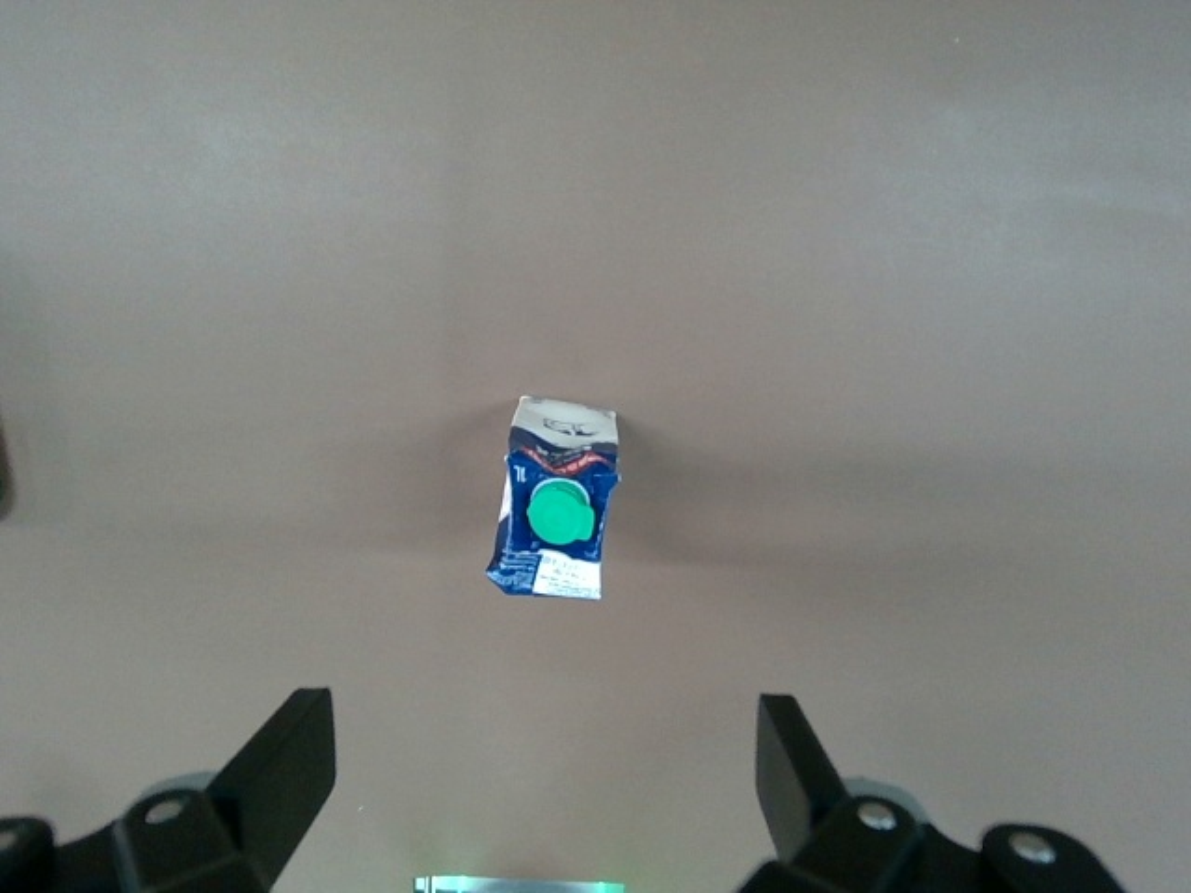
Edge to edge, how wide is the green cap? Answer in a sentence. My estimate is 0.032 meters.
How far back from the lens is the green cap? Tell me briefly. 0.377 meters from the camera.
